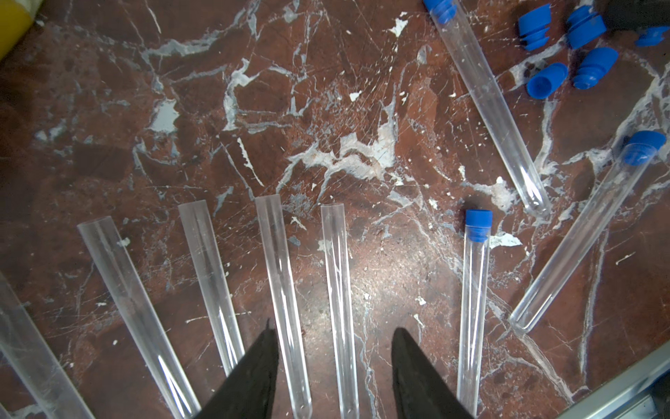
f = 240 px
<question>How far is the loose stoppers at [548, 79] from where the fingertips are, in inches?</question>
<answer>7.7 in</answer>
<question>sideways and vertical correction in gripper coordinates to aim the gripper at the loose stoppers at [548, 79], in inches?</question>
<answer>5.4 in right, 3.5 in up</answer>
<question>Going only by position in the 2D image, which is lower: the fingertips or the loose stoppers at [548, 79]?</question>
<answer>the fingertips</answer>
